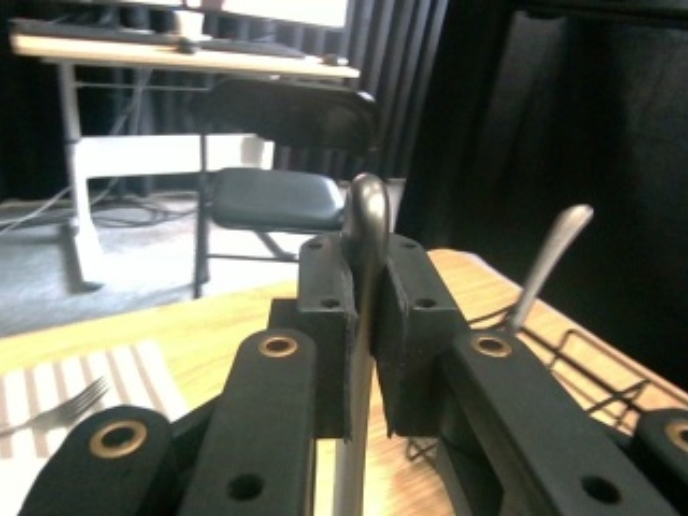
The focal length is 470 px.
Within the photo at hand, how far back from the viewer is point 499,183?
166.5 cm

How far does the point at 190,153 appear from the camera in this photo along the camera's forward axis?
189.6 centimetres

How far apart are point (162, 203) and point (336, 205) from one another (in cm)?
120.4

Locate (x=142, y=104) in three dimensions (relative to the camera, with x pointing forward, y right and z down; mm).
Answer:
(1862, -827, -631)

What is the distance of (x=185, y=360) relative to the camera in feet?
1.481

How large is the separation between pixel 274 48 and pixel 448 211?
864mm

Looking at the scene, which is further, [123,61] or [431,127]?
[431,127]

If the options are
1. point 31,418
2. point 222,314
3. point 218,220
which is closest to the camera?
point 31,418

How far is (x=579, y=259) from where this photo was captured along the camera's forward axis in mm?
1477

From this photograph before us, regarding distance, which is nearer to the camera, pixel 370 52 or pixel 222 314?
pixel 222 314

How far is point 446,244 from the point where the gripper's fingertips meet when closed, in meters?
1.664

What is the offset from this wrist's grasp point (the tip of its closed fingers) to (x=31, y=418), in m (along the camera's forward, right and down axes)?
(0.247, -0.257, 0.123)

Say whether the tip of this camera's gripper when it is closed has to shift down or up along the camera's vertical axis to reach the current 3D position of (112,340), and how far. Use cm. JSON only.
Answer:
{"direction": "down", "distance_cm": 7.6}

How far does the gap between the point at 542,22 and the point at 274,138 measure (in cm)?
90.0

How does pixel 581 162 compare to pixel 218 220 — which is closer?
pixel 218 220

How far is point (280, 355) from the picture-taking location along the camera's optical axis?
0.069 m

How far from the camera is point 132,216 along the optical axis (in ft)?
6.647

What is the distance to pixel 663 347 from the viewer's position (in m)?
1.307

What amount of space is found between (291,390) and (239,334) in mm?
456

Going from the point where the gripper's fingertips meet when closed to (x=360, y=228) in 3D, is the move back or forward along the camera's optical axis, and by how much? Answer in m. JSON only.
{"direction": "back", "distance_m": 0.022}

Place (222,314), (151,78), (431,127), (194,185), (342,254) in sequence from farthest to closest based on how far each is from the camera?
(194,185) > (151,78) > (431,127) > (222,314) > (342,254)

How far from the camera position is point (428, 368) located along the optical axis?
0.081 metres

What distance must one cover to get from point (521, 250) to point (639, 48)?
68.1 cm

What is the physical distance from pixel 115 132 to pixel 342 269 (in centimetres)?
205.0

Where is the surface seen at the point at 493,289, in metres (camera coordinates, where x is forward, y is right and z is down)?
(0.685, 0.213, 0.045)

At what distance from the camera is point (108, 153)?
169.7 cm

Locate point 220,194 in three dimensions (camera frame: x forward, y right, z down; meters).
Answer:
(1.270, -0.343, -0.175)
